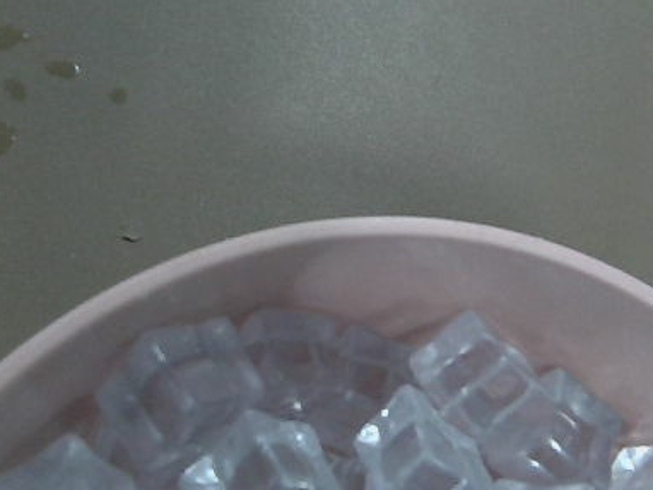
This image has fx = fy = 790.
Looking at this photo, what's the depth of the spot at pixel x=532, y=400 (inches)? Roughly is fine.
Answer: 7 in.
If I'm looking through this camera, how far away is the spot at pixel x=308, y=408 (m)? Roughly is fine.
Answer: 0.17 m.
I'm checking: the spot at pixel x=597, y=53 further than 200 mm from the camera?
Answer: Yep.
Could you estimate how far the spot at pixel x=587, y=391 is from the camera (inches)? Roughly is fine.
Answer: 7 in.
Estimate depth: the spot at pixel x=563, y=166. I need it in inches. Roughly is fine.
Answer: 10 in.
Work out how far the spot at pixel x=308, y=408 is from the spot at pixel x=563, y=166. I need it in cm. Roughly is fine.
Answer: 14 cm.
